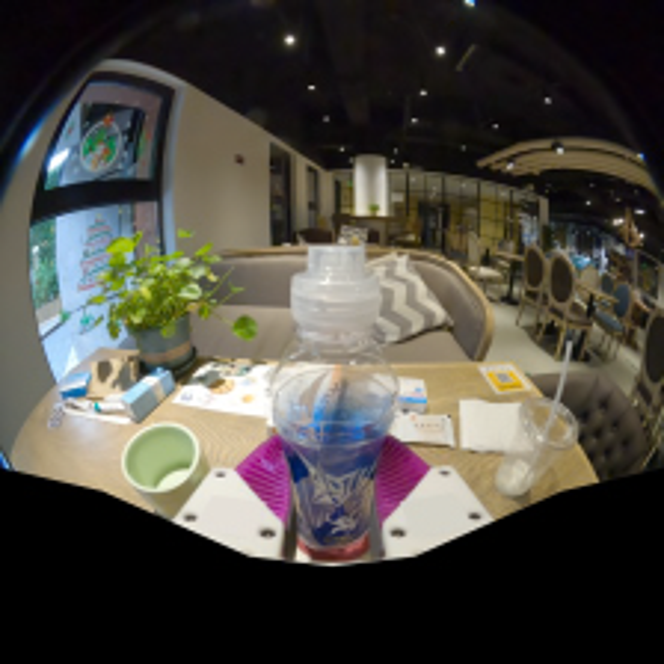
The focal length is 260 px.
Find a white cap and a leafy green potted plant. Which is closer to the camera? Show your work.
White cap: pixel (336, 291), depth ≈ 8.8 cm
Leafy green potted plant: pixel (152, 294), depth ≈ 36.6 cm
Comparison: 8.8 < 36.6
Answer: white cap
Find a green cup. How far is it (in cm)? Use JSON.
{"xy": [164, 460], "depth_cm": 23.8}
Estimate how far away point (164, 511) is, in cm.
16.8
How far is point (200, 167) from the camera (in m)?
1.631
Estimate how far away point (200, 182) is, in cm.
169.7
